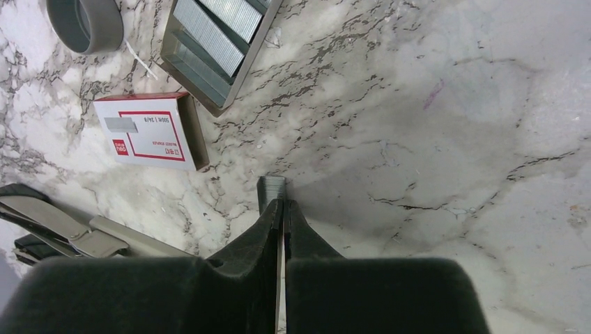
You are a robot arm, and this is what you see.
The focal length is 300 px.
Say how far the surface at (237, 168) is from the counter seen at (418, 139). (Unit: cm) Answer: About 9.0 centimetres.
From the camera's point of view, how much farther is the stapler seen at (77, 238) than the counter seen at (418, 139)? (Unit: cm) Answer: by 12.6 centimetres
which one closer to camera, the surface at (408, 116) or the surface at (237, 168)? Answer: The surface at (408, 116) is the nearer one.
What is the true 3D distance from the surface at (53, 105) to the stapler seen at (77, 238)? (Unit: cm) Answer: ~10.3 centimetres
Tell me the distance from the viewpoint to the surface at (484, 65). (Unit: cm) Answer: The surface at (484, 65) sits about 9.2 centimetres away.
